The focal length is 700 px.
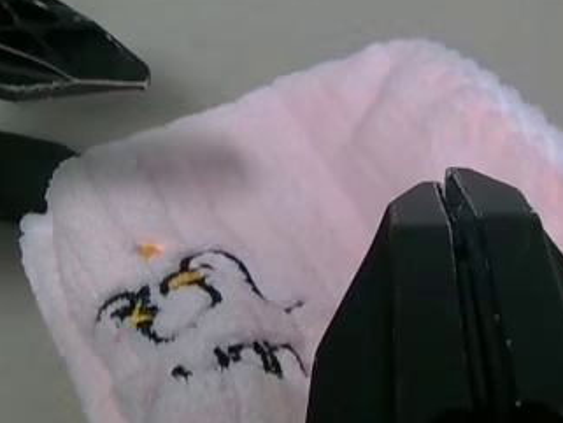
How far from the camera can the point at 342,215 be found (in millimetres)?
181

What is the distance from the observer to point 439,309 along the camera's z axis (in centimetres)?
6.5

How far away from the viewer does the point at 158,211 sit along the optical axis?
0.597ft

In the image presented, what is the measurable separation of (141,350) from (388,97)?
100 millimetres

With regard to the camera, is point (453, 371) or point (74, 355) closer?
point (453, 371)

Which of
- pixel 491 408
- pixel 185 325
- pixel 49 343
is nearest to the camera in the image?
pixel 491 408

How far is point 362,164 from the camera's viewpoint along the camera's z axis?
0.190m

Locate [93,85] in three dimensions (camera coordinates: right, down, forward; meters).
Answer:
(-0.044, -0.030, 0.169)

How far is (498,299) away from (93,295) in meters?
0.115

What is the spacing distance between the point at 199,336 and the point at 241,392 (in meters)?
0.021

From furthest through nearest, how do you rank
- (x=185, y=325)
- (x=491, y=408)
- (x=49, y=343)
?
(x=49, y=343) → (x=185, y=325) → (x=491, y=408)

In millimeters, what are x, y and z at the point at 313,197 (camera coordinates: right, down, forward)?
(9, -4, 188)

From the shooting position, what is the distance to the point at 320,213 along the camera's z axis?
0.600ft

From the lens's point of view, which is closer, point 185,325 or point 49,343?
point 185,325

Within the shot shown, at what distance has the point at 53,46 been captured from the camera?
164 millimetres

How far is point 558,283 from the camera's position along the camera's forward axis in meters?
0.066

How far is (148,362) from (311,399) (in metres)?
0.082

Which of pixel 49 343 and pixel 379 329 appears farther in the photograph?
pixel 49 343

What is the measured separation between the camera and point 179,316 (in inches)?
5.74

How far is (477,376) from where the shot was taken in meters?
0.062

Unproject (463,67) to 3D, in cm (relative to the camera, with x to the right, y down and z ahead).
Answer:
(5.3, -4.2, 19.4)

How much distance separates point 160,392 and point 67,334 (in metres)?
0.042

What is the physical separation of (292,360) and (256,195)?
0.065m
